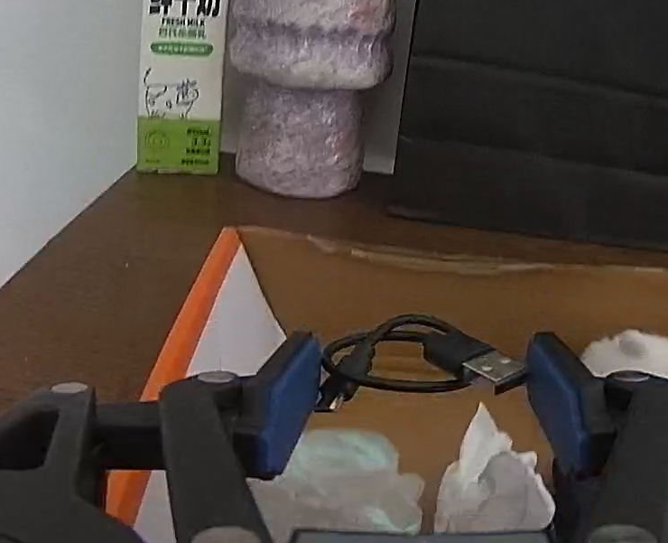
Which has the lower depth value, the spot at pixel <440, 205> or the spot at pixel <635, 27>?
Out of the spot at pixel <440, 205> and the spot at pixel <635, 27>, closest to the camera is the spot at pixel <635, 27>.

Estimate, in the real 3D scene, the distance from the spot at pixel <440, 205> to the spot at pixel <635, 27>. Answer in meters.
The Euclidean distance from the spot at pixel <440, 205> to the spot at pixel <635, 27> measures 0.208 meters.

Figure out whether the spot at pixel <234, 351> or the spot at pixel <645, 136> is nearer the camera.
Comparing the spot at pixel <645, 136> with the spot at pixel <234, 351>, the nearer to the camera is the spot at pixel <234, 351>.

Estimate the distance that separates the spot at pixel <625, 3> and the spot at pixel <135, 382>. Answer in meters.
Going straight from the spot at pixel <625, 3> to the spot at pixel <135, 382> covers 0.422 meters.

Tell me how far into the scene the spot at pixel <135, 382> sits, measured from the camera. Answer in meters.
The depth at the spot at pixel <135, 382> is 0.325 meters.

Camera distance of the spot at pixel <625, 3> in meters?
In this image, the depth of the spot at pixel <625, 3> is roughly 0.441 meters.

How far is the spot at pixel <546, 156> from where the picture was taken in meters?
The spot at pixel <546, 156> is at a depth of 0.500 meters.

